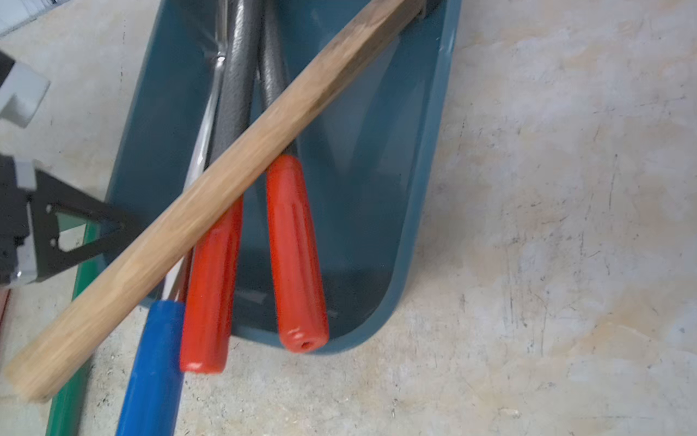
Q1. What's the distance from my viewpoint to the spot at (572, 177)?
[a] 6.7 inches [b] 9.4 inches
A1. b

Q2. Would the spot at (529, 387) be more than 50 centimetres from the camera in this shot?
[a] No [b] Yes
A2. a

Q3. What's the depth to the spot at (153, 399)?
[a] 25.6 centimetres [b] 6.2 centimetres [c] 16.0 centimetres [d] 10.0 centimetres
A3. c

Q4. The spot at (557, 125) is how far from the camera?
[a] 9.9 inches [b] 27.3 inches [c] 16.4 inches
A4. a

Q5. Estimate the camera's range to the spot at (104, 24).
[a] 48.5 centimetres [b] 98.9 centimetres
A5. a

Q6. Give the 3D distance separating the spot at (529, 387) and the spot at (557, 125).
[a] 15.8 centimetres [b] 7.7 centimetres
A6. a

